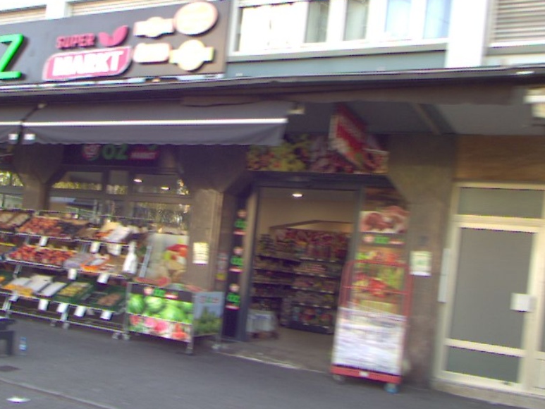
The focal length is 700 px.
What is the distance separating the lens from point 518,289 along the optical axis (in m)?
9.20

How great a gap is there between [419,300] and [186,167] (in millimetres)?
4053

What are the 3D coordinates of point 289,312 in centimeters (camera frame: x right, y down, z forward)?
(33, 220, 1482)

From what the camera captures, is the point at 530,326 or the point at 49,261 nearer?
the point at 530,326

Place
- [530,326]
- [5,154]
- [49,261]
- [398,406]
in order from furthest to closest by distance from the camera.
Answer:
[5,154]
[49,261]
[530,326]
[398,406]

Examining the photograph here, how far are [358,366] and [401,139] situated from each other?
2.95m

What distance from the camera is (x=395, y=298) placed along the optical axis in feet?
29.7

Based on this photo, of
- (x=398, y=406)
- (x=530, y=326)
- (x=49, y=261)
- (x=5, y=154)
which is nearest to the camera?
(x=398, y=406)

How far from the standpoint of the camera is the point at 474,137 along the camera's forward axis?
30.9 feet

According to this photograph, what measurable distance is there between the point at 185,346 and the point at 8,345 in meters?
3.02

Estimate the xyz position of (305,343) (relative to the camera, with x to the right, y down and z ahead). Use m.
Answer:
(0.54, 2.27, 11.83)

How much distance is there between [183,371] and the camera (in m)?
8.44

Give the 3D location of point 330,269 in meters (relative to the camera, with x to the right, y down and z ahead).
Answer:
(1.13, 1.29, 14.44)

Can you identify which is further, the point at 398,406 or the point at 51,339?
the point at 51,339

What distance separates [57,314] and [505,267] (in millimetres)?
7074

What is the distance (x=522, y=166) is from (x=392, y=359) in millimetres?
2799

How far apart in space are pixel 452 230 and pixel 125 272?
15.1 feet

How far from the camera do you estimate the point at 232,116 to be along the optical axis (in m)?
8.29

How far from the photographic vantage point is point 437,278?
9.24 m

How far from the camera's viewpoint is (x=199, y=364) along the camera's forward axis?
9.08 m

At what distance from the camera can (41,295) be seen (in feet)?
35.2

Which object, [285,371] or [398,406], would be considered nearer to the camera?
[398,406]

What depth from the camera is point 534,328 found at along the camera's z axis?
9.04m
